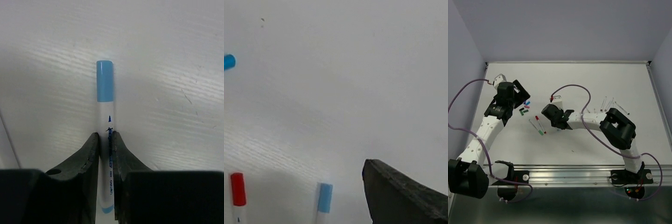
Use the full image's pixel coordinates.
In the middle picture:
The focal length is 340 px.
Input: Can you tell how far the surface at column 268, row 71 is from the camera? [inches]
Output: 13.3
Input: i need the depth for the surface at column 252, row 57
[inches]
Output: 12.9
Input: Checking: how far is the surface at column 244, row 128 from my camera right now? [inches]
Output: 12.6
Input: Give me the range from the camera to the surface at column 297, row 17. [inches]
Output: 14.2
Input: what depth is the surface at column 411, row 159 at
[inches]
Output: 17.8
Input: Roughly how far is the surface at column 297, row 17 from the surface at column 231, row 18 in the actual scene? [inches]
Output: 2.9
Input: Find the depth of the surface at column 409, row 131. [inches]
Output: 17.8
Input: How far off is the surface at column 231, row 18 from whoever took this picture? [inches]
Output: 12.5
